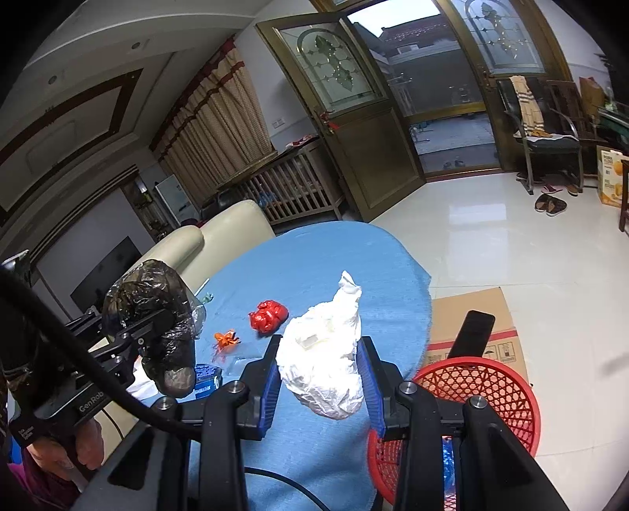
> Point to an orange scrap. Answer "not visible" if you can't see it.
[226, 340]
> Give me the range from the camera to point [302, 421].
29.6 cm.
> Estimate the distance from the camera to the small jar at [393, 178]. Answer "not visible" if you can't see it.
not visible
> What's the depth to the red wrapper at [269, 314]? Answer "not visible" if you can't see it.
47.8 cm.
